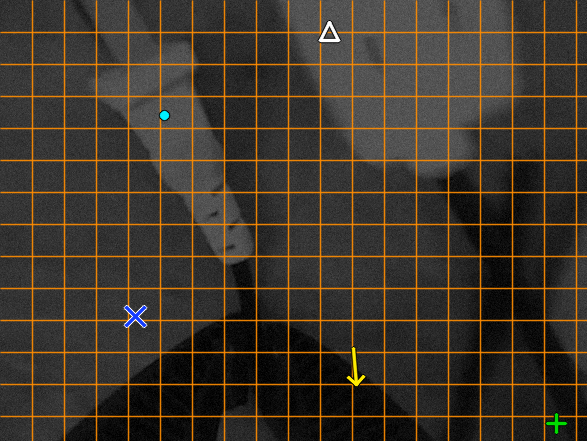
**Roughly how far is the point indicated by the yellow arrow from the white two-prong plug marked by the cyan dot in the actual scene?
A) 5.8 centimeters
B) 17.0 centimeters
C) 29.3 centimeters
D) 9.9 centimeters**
A) 5.8 centimeters

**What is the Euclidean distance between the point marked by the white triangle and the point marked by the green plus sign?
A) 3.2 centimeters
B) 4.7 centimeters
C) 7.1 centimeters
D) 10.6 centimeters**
D) 10.6 centimeters

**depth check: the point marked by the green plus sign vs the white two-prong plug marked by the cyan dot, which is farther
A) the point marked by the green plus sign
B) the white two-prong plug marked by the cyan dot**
A) the point marked by the green plus sign

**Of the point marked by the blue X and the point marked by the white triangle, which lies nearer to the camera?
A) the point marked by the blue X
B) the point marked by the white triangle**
B) the point marked by the white triangle

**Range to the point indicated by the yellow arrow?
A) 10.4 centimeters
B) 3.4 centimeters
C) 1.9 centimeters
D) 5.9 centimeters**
A) 10.4 centimeters

